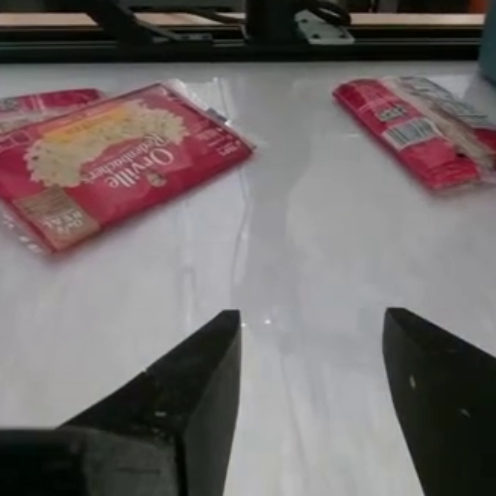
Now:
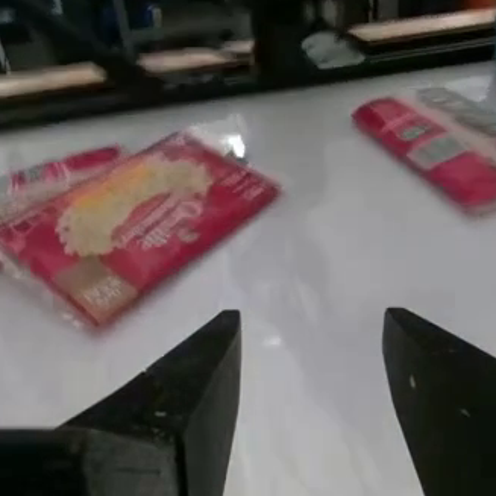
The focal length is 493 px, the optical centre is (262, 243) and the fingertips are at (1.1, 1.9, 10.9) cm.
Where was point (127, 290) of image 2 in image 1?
[89, 223]
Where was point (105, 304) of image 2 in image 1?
[65, 233]
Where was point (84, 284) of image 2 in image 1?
[46, 212]
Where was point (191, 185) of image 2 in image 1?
[167, 134]
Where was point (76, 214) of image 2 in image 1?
[47, 146]
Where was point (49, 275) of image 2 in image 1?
[11, 199]
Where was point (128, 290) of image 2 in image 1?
[90, 223]
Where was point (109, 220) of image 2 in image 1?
[80, 156]
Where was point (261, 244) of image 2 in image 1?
[231, 199]
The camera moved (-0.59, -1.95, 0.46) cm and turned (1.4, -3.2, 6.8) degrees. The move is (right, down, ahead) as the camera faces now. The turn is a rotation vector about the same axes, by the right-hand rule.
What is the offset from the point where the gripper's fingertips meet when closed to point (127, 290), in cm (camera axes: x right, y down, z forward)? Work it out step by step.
In image 1: (89, 223)
Lens distortion: small
With the camera's turn undone = (89, 223) rotated by (-1.4, 3.2, -6.8) degrees = (119, 254)
Parallax in y = 254 - 290 = -36 px
Pixels from centre = 254 - 243 = 11 px
Depth = (focal length * move down - pixels from centre * move ahead) / parallax = (493 * (-1.95) - 11 * 0.46) / (-36) = (-961.35 - 5.06) / (-36) = -966.41 / (-36) = 26.8 cm
Right of the camera = (x - centre x) * depth / focal length = (127 - 262) * 26.8 / 493 = -7.3 cm
Down from the camera = (y - centre y) * depth / focal length = (290 - 243) * 26.8 / 493 = 2.6 cm
From the fingertips = (right, down, depth) - fingertips = (-7.3, 2.6, 26.8) - (1.1, 1.9, 10.9) = (-8.4, 0.7, 15.9) cm
Between the fingers? no
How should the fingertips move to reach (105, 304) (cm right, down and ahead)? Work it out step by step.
In image 1: (65, 233)
Lens distortion: small
With the camera's turn undone = (65, 233) rotated by (-1.4, 3.2, -6.8) degrees = (97, 266)
Parallax in y = 266 - 304 = -38 px
Pixels from centre = 266 - 243 = 23 px
Depth = (focal length * move down - pixels from centre * move ahead) / parallax = (493 * (-1.95) - 23 * 0.46) / (-38) = (-961.35 - 10.58) / (-38) = -971.93 / (-38) = 25.6 cm
Right of the camera = (x - centre x) * depth / focal length = (105 - 262) * 25.6 / 493 = -8.2 cm
Down from the camera = (y - centre y) * depth / focal length = (304 - 243) * 25.6 / 493 = 3.2 cm
From the fingertips = (right, down, depth) - fingertips = (-8.2, 3.2, 25.6) - (1.1, 1.9, 10.9) = (-9.3, 1.3, 14.7) cm
Between the fingers? no
